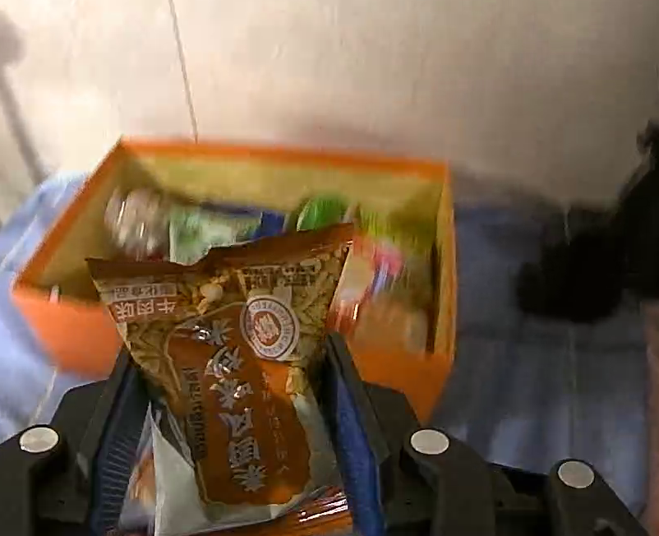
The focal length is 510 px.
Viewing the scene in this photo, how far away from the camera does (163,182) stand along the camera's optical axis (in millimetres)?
518

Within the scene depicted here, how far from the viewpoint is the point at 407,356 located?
32.0 cm

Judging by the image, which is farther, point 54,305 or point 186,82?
point 186,82

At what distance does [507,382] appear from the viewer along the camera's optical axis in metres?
0.43

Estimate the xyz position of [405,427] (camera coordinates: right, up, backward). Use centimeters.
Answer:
(1.5, -2.9, -8.9)

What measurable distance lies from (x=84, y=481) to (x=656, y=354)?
509 mm

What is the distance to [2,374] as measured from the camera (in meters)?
0.41

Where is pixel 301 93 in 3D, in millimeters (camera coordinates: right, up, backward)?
(-24, 171, -477)

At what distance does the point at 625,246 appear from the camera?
39.8 cm

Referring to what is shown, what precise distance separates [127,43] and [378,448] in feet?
1.70

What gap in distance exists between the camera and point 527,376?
43.0cm

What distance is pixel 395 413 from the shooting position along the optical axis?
0.09 meters

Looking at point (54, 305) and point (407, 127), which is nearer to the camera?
point (54, 305)

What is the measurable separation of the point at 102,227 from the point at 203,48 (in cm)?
20.6

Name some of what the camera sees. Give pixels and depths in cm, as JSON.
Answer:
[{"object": "orange box", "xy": [430, 365], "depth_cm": 32.4}, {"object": "peanut bag", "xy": [234, 380], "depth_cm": 10.4}]

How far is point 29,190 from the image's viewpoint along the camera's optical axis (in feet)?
2.28

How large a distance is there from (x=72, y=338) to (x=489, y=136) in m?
0.42

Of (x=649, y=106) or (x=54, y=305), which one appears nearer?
(x=54, y=305)
